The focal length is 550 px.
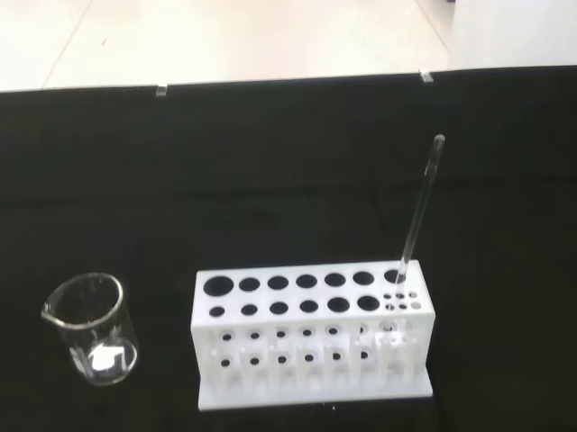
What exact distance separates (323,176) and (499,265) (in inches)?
10.94

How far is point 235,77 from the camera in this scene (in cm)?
262.8

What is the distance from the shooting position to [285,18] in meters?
3.16

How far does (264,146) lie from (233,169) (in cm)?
7.8

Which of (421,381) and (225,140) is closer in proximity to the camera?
(421,381)

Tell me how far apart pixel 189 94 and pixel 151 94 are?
72 mm

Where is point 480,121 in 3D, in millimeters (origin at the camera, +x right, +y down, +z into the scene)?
(318, -159, 930)

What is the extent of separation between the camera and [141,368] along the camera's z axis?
1.895 ft

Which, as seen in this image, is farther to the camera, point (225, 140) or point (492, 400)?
point (225, 140)

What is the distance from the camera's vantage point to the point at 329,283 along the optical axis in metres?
0.55

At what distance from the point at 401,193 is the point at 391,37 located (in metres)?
2.39

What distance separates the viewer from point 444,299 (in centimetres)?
63.9

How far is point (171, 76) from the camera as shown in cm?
264.0

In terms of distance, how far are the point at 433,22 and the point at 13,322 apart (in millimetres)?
2956

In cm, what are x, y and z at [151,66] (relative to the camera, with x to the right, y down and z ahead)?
(-68.8, -74.2, 272.2)

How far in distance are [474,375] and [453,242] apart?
0.20 metres

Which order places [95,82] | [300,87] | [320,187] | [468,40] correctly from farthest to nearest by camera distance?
[95,82] > [468,40] > [300,87] > [320,187]

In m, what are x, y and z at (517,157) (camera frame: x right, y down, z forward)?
(0.346, -0.092, 0.852)

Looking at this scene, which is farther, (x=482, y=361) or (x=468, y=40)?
(x=468, y=40)

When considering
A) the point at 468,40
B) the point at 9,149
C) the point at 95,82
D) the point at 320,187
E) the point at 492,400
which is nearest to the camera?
the point at 492,400

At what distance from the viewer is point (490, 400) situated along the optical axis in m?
0.54

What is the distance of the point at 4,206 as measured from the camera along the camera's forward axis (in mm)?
784

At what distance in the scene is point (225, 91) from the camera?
1.03 m
